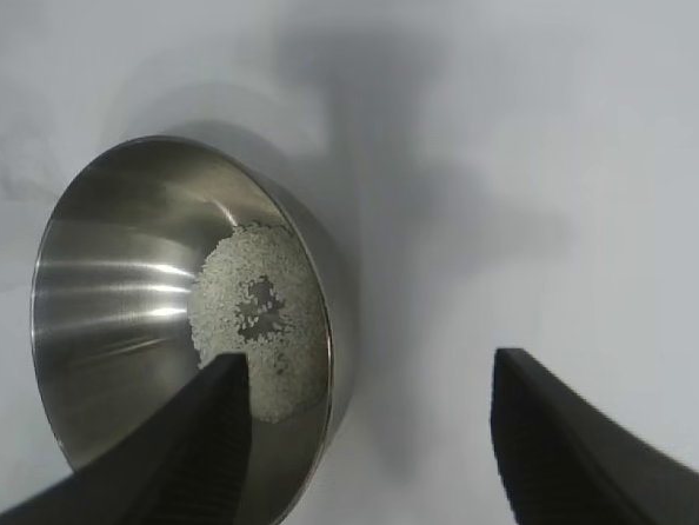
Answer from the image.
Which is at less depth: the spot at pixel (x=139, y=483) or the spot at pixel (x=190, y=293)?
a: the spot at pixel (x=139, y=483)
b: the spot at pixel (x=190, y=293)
a: the spot at pixel (x=139, y=483)

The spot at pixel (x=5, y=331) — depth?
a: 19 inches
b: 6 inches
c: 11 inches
a: 19 inches

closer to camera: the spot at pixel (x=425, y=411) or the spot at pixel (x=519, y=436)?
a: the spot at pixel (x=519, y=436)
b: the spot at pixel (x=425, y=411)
a: the spot at pixel (x=519, y=436)

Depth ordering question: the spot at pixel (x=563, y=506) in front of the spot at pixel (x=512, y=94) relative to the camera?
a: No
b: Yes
b: Yes

